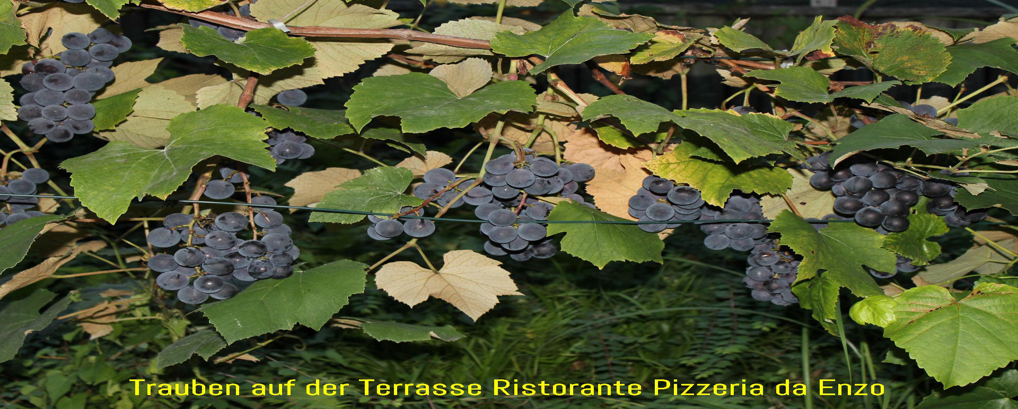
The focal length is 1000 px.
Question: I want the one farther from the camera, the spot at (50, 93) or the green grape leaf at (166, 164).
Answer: The spot at (50, 93)

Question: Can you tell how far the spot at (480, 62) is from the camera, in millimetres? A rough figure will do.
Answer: 760 millimetres

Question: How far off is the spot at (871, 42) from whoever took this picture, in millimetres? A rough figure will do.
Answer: 777 millimetres

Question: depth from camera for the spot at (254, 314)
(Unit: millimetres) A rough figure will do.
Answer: 723 millimetres

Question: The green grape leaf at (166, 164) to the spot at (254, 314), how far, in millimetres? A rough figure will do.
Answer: 126 millimetres

